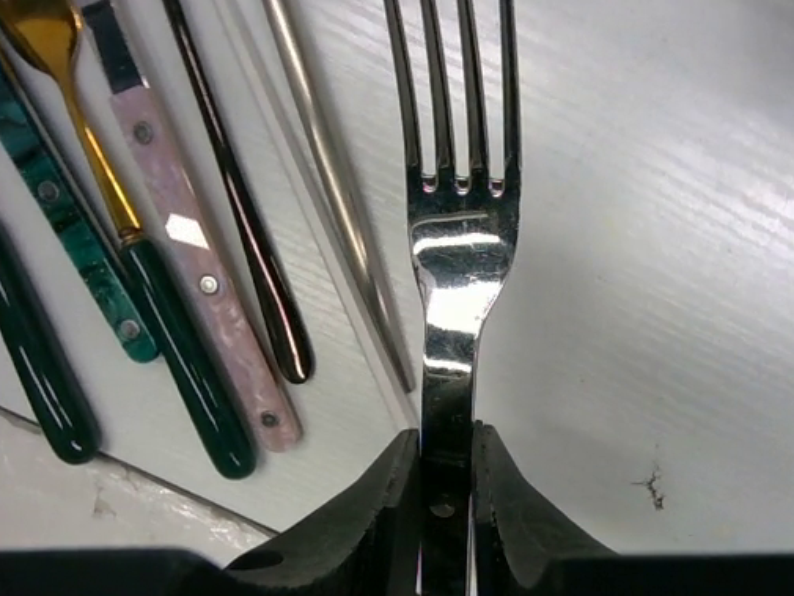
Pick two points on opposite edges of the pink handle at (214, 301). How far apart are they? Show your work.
Actual span ≈ 11.4 cm
Opposite edges: (123, 93), (280, 450)
Span in pixels = √((280 − 123)² + (450 − 93)²) = 390 px
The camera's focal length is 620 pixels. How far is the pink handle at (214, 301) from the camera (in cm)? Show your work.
Depth = focal length × actual span ÷ span in pixels = 620 × 11.4 ÷ 390 = 18.1 cm
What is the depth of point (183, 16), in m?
0.171
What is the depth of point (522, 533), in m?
0.084
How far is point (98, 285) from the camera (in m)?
0.189
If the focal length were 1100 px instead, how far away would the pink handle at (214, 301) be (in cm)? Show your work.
Depth = focal length × actual span ÷ span in pixels = 1100 × 11.4 ÷ 390 = 32.2 cm
